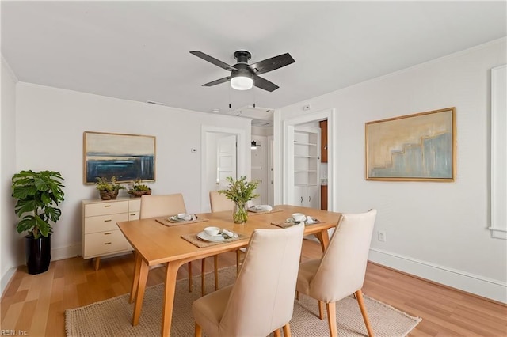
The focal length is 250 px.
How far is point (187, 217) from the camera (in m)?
2.205
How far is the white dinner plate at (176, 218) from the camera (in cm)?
216.9
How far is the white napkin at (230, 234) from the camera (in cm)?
167.8
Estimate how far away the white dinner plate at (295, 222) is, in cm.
211.3
